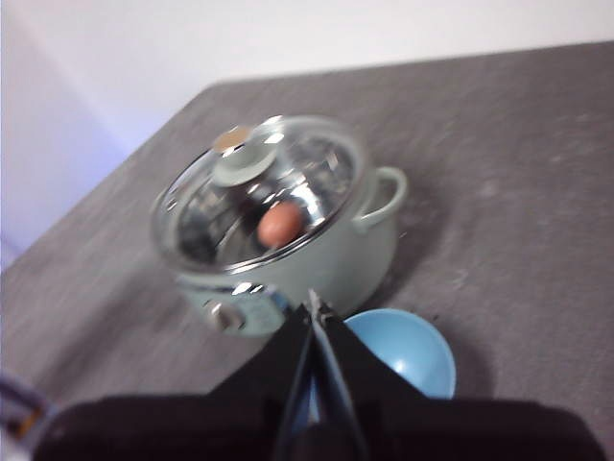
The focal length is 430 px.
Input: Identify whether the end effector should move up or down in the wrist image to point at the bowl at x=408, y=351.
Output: Down.
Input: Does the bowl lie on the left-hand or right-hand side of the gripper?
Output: Right.
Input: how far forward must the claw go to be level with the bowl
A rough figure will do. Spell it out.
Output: Twenty-one centimetres.
